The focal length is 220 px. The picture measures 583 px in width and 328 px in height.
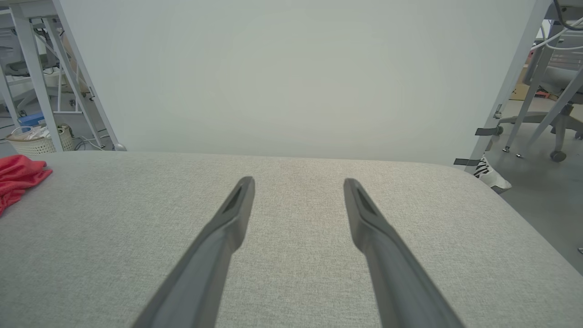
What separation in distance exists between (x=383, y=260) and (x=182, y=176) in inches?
16.18

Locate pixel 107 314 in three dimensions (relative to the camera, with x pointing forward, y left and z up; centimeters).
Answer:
(21.1, 18.1, -14.9)

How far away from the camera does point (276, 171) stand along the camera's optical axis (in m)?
0.433

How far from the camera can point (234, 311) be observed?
0.215m

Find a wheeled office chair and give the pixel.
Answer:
[562, 82]

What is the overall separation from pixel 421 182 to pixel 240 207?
41.3 centimetres

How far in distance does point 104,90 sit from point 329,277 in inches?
34.99

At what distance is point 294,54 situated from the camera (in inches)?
21.52

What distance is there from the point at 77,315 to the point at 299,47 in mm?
591

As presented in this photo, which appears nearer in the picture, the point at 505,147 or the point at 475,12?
the point at 475,12

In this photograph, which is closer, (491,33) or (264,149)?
(491,33)

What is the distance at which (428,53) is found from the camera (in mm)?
492

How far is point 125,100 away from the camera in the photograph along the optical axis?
71.9 centimetres

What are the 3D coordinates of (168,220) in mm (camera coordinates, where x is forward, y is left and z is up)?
(311, 172, -80)

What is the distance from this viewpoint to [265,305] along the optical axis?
0.721 ft

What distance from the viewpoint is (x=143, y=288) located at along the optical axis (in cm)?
23.3

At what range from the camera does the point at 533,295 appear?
8.90 inches

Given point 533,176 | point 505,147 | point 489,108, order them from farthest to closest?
1. point 505,147
2. point 533,176
3. point 489,108
